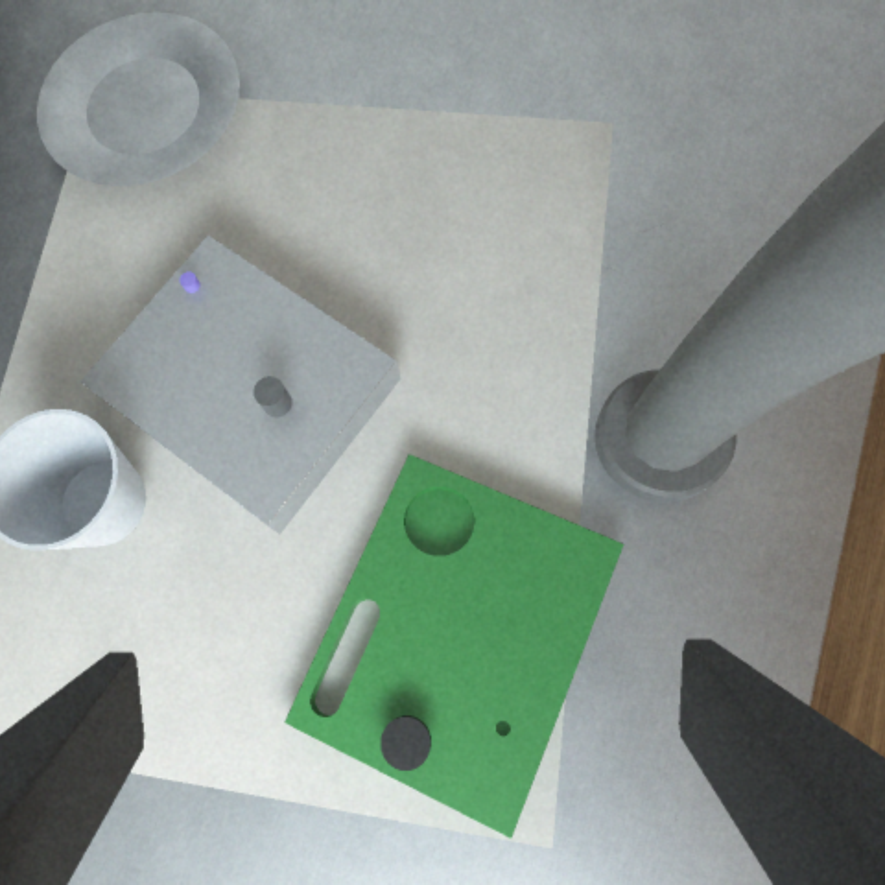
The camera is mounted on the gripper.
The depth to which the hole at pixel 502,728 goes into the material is 5 millimeters.
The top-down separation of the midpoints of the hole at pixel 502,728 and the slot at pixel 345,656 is 107 millimeters.
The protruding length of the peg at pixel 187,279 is 9 millimeters.
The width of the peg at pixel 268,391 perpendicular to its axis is 20 millimeters.
